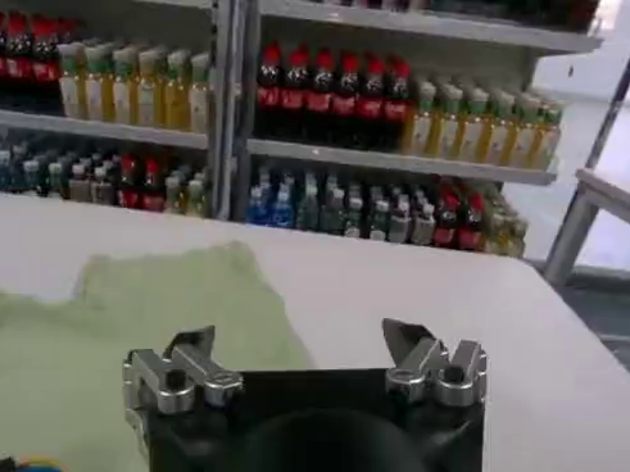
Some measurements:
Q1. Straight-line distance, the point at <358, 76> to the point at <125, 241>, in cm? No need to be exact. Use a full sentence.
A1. The distance of the point at <358, 76> from the point at <125, 241> is about 92 cm.

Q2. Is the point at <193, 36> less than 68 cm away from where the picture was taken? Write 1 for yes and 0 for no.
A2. 0

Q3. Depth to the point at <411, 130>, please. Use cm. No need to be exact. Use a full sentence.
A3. In this image, the depth of the point at <411, 130> is roughly 121 cm.

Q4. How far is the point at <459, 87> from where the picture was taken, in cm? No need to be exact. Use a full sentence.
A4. The point at <459, 87> lies at roughly 122 cm from the camera.

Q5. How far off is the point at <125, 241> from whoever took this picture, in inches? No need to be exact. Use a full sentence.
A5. The point at <125, 241> sits 18 in from the camera.

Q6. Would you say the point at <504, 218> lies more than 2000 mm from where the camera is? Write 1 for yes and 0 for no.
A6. 0

